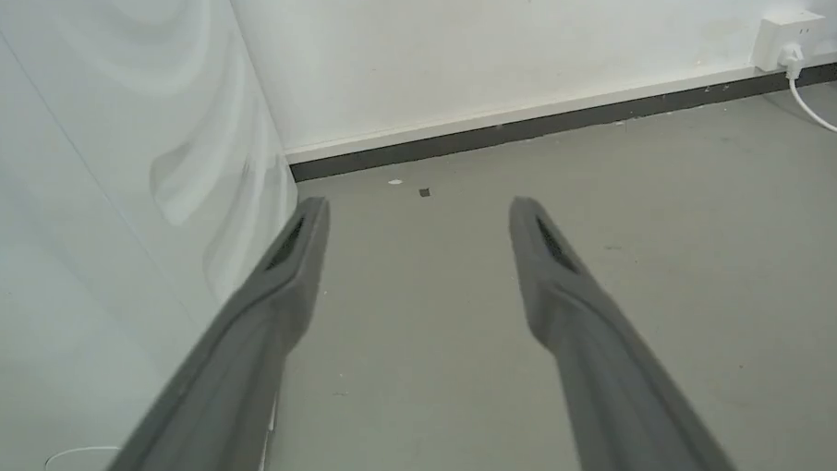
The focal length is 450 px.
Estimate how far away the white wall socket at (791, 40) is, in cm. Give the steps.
Real size ≈ 10.2 cm
Opposite edges: (757, 40), (820, 40)
Size in the image = 820 - 757 = 63 px
Distance from the camera = focal length × real size / size in the image = 450 × 10.2 / 63 = 72.9 cm
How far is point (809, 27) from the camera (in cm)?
74.8
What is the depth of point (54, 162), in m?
0.240
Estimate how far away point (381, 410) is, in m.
0.501
